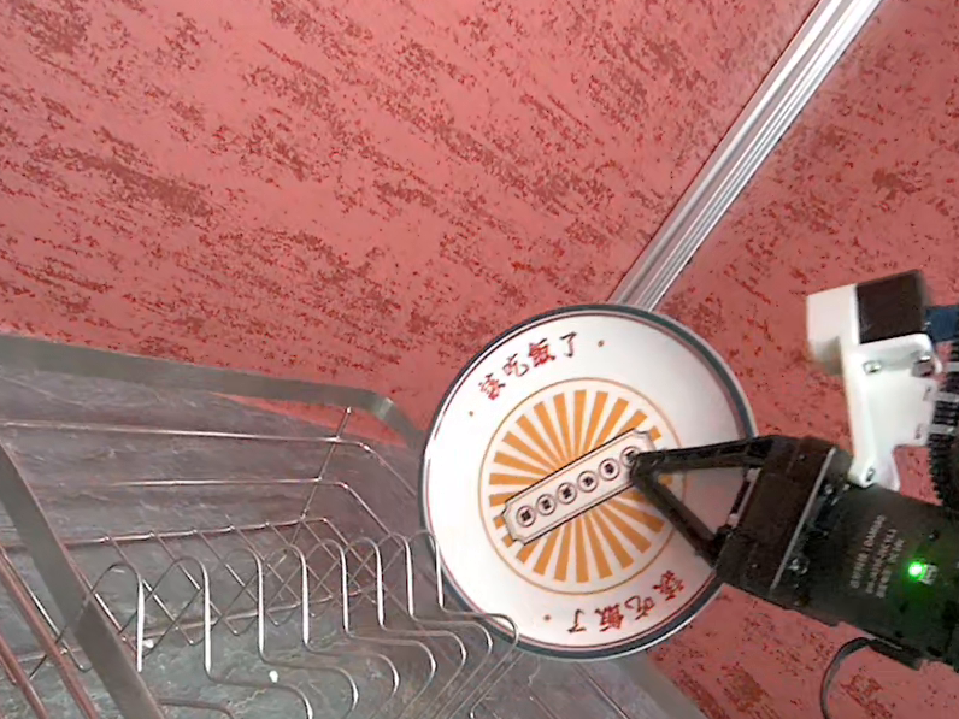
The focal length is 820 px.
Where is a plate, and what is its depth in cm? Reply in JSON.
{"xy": [565, 560], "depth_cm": 43.7}
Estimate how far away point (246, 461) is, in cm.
61.2
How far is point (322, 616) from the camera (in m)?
0.509
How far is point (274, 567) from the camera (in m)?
0.520
